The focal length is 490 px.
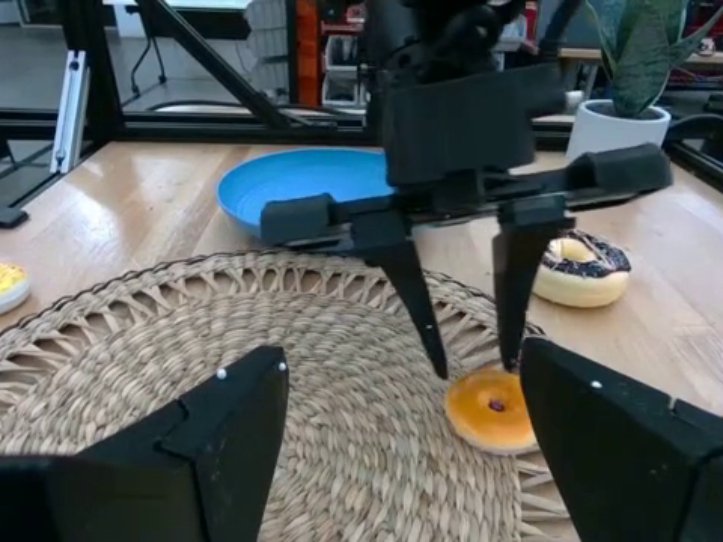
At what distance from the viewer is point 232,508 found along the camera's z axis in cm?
7.1

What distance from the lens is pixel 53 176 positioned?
52.2 centimetres

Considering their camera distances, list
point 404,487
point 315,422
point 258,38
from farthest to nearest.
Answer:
point 258,38
point 315,422
point 404,487

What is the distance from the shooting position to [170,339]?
28.9 cm

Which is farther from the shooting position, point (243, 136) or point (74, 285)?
point (243, 136)

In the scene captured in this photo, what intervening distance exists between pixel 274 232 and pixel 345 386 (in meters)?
0.094

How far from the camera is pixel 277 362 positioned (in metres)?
0.092

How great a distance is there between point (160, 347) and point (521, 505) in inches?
8.19

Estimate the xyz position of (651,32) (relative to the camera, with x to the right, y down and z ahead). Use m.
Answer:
(0.272, -0.224, 0.459)

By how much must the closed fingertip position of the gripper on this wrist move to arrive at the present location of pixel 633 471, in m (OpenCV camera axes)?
(0.028, 0.009, -0.039)

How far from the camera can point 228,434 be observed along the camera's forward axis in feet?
0.223

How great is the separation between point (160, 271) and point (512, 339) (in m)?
0.248

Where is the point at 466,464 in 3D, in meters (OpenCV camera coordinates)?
(0.048, 0.089, 0.224)

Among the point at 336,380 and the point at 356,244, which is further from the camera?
the point at 336,380

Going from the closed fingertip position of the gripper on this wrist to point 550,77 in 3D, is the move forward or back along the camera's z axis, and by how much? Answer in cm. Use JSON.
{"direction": "forward", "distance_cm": 5.1}

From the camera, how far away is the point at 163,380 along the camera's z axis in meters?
0.261

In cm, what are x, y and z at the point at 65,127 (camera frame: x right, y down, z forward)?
(-33.0, -16.0, 54.8)

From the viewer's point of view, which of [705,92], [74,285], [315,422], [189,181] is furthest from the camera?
[705,92]

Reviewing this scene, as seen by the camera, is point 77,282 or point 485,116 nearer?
point 485,116

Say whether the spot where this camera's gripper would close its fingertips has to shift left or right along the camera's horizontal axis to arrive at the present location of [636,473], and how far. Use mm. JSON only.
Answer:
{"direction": "right", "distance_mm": 28}

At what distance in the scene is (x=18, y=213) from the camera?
16.93 inches

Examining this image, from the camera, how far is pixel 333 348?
28.5 cm

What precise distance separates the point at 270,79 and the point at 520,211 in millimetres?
2455

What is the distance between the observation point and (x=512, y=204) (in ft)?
0.702

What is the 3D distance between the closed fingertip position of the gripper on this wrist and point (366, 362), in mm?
171

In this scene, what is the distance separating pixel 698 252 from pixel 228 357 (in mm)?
396

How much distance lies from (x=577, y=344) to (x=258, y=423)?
274 mm
